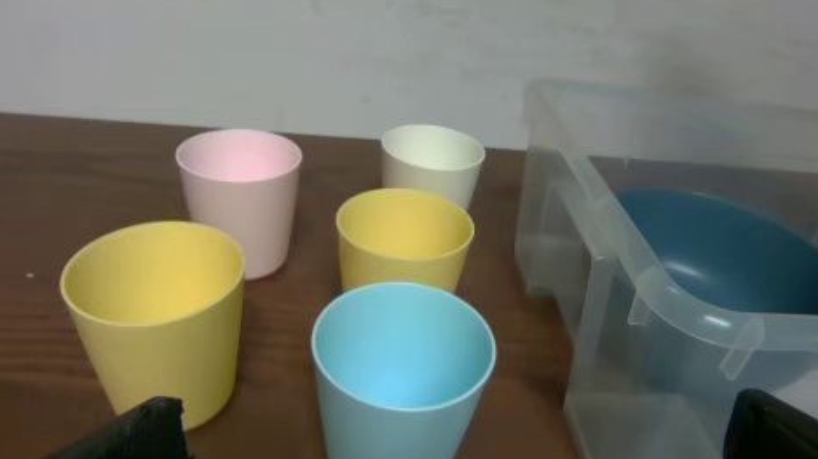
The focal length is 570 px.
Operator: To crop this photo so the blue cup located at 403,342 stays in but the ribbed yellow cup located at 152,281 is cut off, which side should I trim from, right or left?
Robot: left
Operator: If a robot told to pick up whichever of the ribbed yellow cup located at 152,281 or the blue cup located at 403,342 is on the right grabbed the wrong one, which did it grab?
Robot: the ribbed yellow cup
